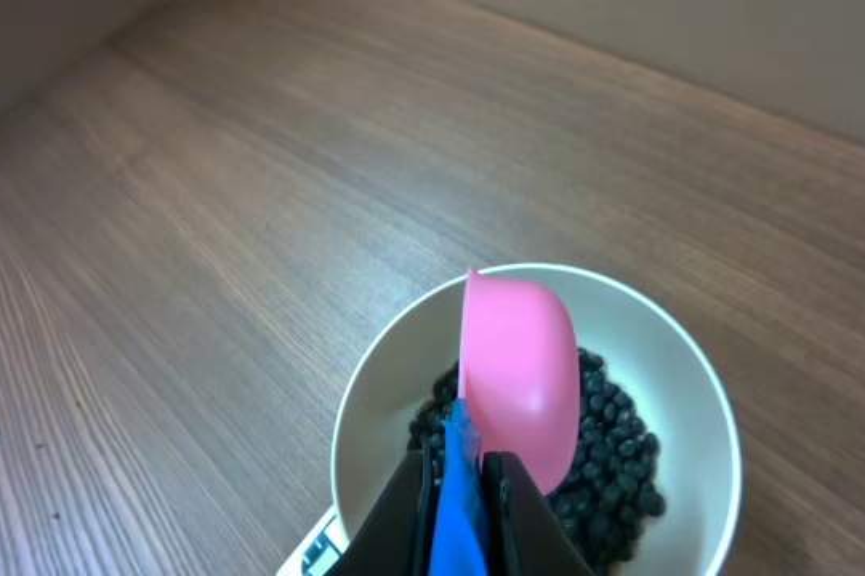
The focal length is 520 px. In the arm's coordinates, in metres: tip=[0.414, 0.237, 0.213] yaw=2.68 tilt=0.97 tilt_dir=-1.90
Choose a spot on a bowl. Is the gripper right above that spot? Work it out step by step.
Bowl: at (657, 365)
Where the gripper would land: (537, 553)
Offset right in the picture: about 0.065 m
Offset up in the picture: about 0.076 m
Picture right, in the arm's axes = (cos(yaw), sin(yaw)) = (cos(2.68), sin(2.68)) = (-0.895, 0.445)
Picture up, in the arm's axes = (-sin(yaw), cos(yaw)) = (-0.445, -0.895)
Move = offset right * picture right + offset up * picture up = 0.065 * (-0.895, 0.445) + 0.076 * (-0.445, -0.895) = (-0.092, -0.039) m
New position = tip + move = (0.414, 0.237) + (-0.092, -0.039) = (0.322, 0.198) m
Distance to move = sqrt((-0.092)^2 + (-0.039)^2) = 0.100 m
Lined up (within 0.02 m)? 0.100 >= 0.02, so no
